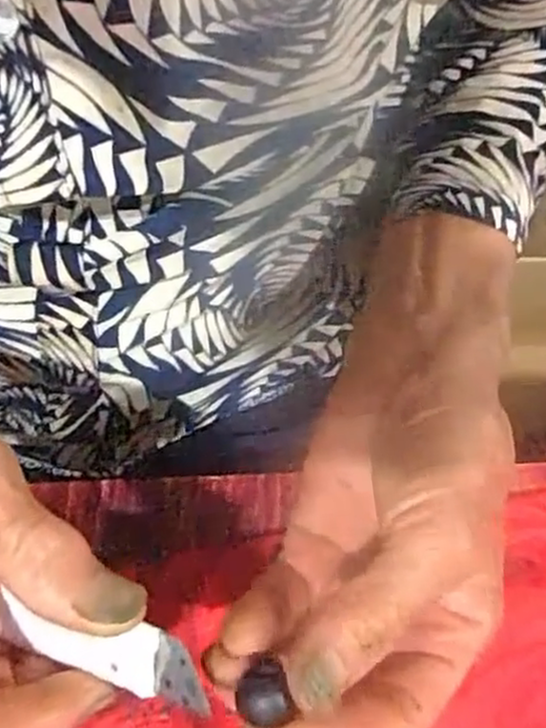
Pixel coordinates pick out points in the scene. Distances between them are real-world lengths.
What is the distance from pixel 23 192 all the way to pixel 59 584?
0.116 meters

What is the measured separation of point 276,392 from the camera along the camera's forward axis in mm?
362

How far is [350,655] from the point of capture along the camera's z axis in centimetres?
19.2

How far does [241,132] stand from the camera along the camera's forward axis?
9.83 inches

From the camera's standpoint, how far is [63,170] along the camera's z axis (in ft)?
0.725

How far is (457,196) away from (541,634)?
0.534ft

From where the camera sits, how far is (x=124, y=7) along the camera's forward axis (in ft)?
0.637

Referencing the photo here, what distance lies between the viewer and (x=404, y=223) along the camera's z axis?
283mm

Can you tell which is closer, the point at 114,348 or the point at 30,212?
the point at 30,212

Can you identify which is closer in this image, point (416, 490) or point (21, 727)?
point (21, 727)

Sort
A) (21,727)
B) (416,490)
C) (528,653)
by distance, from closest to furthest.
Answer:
(21,727), (416,490), (528,653)

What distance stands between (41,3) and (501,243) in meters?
0.171

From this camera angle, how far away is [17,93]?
0.696ft

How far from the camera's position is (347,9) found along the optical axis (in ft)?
0.754

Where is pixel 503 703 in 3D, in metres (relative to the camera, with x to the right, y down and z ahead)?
(0.081, 0.119, 0.256)

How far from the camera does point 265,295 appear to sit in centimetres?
30.7

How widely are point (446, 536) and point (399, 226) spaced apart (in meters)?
0.133

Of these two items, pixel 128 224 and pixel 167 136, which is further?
pixel 128 224

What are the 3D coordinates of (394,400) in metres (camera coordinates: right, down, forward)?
(0.038, 0.012, 0.231)

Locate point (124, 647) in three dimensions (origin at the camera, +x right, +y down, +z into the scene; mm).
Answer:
(-38, 73, 188)

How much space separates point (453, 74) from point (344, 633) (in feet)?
0.769

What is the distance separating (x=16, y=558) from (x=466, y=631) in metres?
0.133

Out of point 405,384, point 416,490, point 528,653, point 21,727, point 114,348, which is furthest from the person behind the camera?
point 114,348
